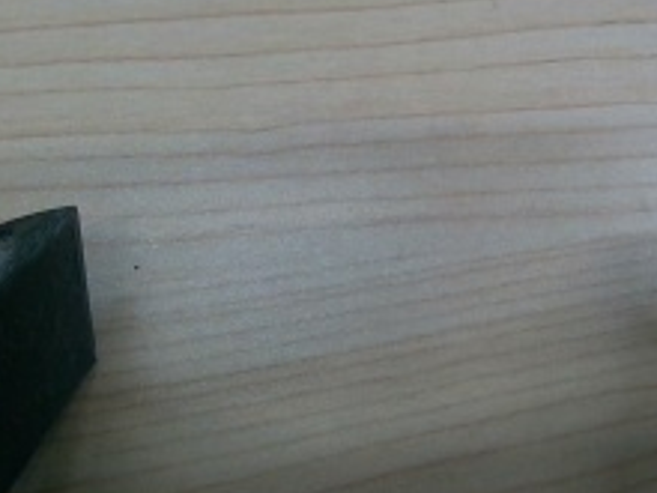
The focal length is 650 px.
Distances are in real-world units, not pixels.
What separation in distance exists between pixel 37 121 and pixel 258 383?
61mm

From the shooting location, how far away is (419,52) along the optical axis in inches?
4.63

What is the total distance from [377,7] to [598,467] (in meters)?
0.09

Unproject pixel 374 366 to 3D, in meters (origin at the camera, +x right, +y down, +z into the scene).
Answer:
(0.007, 0.017, 0.096)

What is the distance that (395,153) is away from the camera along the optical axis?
0.359 feet

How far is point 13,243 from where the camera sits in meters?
0.07

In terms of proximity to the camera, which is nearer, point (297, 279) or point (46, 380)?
point (46, 380)

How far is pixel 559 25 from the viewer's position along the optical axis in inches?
4.72

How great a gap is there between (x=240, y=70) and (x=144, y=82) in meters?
0.02

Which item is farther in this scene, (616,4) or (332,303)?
(616,4)

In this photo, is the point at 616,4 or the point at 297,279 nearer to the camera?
the point at 297,279

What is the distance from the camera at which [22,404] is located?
71mm

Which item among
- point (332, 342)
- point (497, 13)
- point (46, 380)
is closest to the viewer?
point (46, 380)

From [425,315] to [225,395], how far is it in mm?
32

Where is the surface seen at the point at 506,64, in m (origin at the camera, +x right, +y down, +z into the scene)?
(0.033, -0.033, 0.117)

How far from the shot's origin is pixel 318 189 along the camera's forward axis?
10.7 centimetres

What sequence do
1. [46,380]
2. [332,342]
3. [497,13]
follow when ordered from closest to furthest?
1. [46,380]
2. [332,342]
3. [497,13]

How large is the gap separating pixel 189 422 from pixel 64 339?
0.02 m

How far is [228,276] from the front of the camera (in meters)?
0.10

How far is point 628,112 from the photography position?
0.11 metres

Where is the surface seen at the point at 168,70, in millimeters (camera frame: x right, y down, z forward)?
(-29, -32, 116)

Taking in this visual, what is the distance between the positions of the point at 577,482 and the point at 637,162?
0.05 metres

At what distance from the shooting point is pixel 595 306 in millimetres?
99
